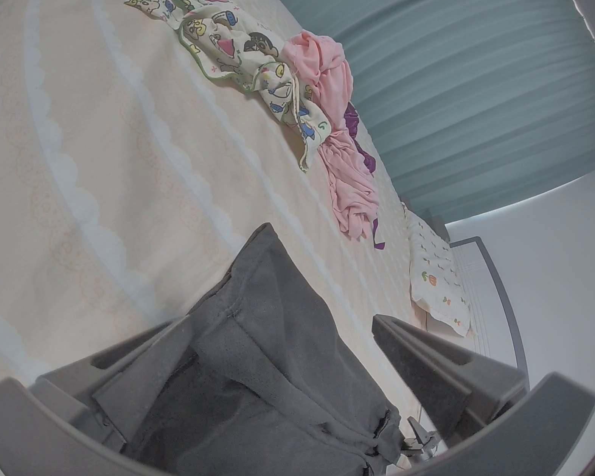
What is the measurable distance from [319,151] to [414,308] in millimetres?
736

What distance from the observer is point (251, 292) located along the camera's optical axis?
0.435 ft

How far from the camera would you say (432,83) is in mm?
915

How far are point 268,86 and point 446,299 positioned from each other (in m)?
0.931

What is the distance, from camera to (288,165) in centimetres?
24.3

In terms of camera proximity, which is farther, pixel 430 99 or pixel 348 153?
pixel 430 99

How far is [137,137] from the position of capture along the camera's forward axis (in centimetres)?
10.1

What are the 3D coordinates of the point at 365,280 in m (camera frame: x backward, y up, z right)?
(-0.355, -0.079, 0.126)

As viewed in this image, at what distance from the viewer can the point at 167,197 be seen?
11.6cm

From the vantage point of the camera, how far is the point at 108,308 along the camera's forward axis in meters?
0.074

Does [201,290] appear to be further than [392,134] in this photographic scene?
No

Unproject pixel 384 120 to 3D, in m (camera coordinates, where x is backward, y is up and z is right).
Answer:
(-1.184, 0.809, 0.625)

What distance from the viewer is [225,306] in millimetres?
115

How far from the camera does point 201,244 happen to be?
0.132 m

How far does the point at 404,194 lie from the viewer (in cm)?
145.8

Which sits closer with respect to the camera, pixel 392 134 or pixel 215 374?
pixel 215 374

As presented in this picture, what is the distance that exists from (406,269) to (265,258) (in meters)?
0.722

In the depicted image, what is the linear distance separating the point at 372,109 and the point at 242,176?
142.1 centimetres

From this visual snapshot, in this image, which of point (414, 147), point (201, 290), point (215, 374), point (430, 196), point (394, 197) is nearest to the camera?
point (215, 374)

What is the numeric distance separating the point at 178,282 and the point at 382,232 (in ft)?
1.797

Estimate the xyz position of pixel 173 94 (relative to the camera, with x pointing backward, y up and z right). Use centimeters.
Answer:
(-12.9, 12.8, -11.0)

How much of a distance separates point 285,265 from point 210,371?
0.334 ft

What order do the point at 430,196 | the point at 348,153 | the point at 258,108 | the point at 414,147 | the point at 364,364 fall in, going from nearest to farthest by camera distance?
the point at 258,108 → the point at 364,364 → the point at 348,153 → the point at 414,147 → the point at 430,196
